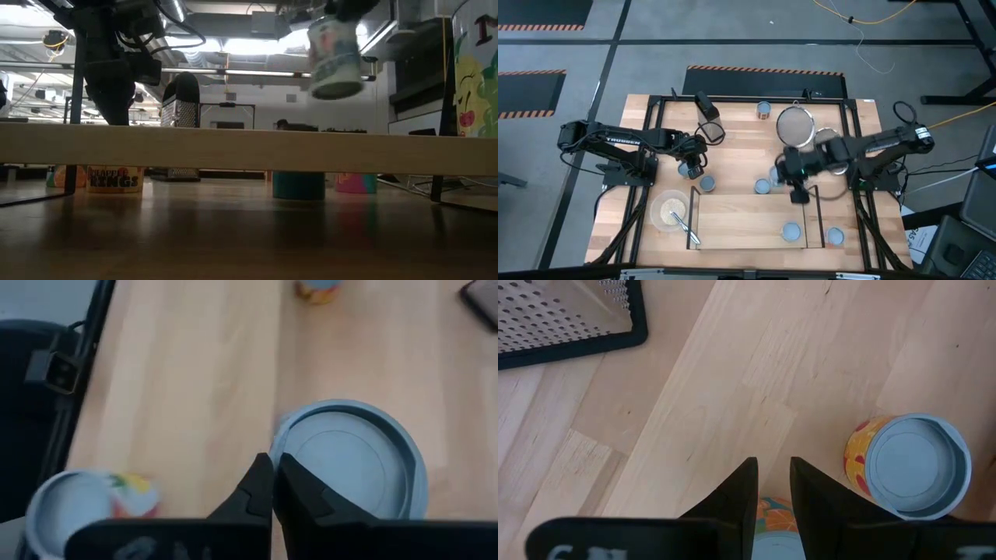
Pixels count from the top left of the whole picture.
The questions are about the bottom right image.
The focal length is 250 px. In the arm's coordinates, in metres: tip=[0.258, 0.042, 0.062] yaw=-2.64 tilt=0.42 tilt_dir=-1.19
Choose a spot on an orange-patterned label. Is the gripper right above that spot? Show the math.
Orange-patterned label: pixel (770, 513)
Spot straight below the gripper: (758, 456)
Gap right in the image: about 0.005 m
Gap up in the image: about -0.032 m
Image right, in the arm's axes = (cos(yaw), sin(yaw)) = (cos(-2.64), sin(-2.64)) = (-0.877, -0.481)
Image up, in the arm's axes = (-sin(yaw), cos(yaw)) = (0.481, -0.877)
Move = gap right * image right + gap up * image up = 0.005 * (-0.877, -0.481) + (-0.032) * (0.481, -0.877) = (-0.020, 0.026) m
Goal = tip + move = (0.258, 0.042) + (-0.020, 0.026) = (0.238, 0.068) m
Distance to move = sqrt((-0.020)^2 + 0.026^2) = 0.033 m
Lined up (within 0.02 m)? 0.033 >= 0.02, so no
